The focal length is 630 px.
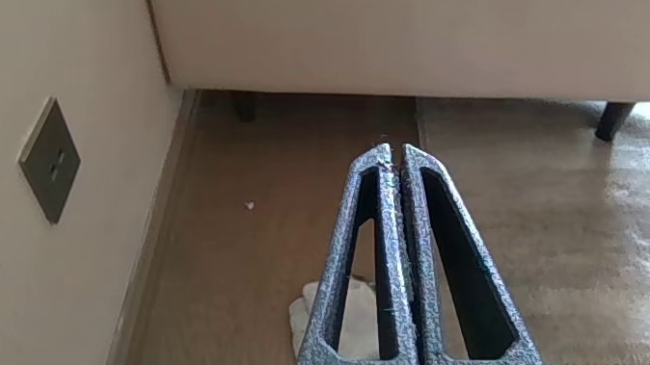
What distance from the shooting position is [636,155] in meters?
1.086

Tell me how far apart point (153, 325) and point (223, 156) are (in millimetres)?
332

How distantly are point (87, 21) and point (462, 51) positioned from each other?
510 mm

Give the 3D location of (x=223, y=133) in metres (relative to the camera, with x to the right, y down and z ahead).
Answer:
(-0.180, -0.085, 1.123)

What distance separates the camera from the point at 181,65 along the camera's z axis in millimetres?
943

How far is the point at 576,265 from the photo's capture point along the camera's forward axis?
3.047 ft

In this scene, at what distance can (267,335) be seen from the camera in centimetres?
85.9

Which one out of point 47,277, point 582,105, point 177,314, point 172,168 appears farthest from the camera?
point 582,105

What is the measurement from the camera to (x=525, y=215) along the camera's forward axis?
99.5 centimetres

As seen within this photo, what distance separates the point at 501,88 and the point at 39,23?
651 mm

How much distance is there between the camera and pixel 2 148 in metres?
0.491

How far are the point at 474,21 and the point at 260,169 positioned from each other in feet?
1.381

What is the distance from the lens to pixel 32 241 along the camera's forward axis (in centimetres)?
54.5

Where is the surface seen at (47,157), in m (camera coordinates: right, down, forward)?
(-0.246, -0.021, 0.565)

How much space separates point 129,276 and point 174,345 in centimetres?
11.7

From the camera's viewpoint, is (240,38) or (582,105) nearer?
(240,38)

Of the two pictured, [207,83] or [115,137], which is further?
[207,83]

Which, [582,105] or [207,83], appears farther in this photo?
[582,105]

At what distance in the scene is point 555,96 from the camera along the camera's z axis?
968 millimetres

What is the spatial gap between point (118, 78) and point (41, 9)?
200mm

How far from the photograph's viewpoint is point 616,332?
85.3 centimetres

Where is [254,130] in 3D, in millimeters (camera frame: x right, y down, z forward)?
(-126, -90, 1127)

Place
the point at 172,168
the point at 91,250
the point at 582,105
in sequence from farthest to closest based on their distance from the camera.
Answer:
the point at 582,105
the point at 172,168
the point at 91,250
